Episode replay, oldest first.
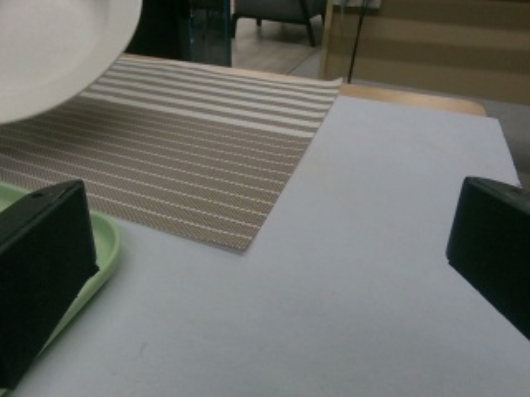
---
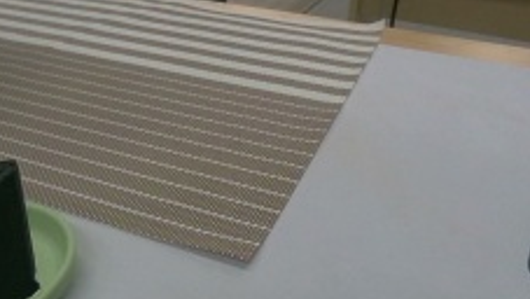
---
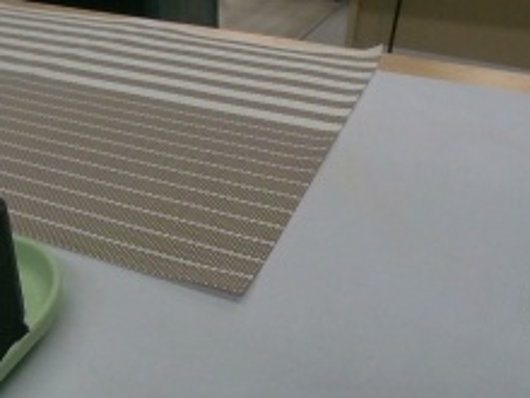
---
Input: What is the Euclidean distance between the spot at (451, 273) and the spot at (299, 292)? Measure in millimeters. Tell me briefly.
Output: Roughly 66 millimeters in a straight line.
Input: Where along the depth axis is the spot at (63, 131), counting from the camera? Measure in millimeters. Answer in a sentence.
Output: The depth is 311 millimeters.
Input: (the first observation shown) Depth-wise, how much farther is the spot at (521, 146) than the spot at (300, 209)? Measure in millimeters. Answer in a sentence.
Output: It's 1598 millimeters farther away.
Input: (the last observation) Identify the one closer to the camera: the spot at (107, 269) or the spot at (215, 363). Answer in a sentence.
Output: The spot at (215, 363) is in front.
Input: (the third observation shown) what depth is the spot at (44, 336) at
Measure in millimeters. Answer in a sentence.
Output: It's 185 millimeters away.
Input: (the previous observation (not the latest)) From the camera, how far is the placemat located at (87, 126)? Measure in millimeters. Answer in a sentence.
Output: That's 291 millimeters.
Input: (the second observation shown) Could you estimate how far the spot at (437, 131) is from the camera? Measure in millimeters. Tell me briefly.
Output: Maybe 300 millimeters.
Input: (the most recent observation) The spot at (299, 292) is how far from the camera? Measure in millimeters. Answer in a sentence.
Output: I'd estimate 208 millimeters.
